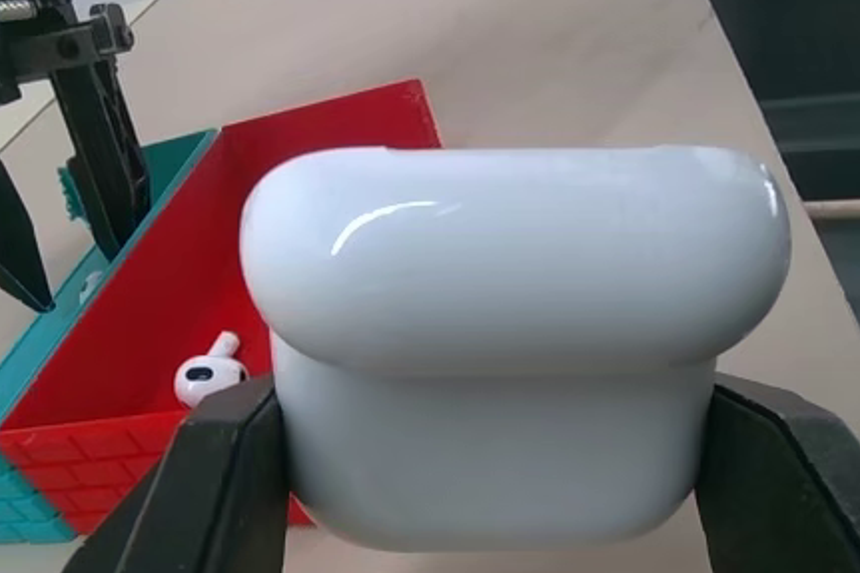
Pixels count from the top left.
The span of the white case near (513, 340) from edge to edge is 0.046 metres.
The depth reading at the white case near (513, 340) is 0.073 metres.
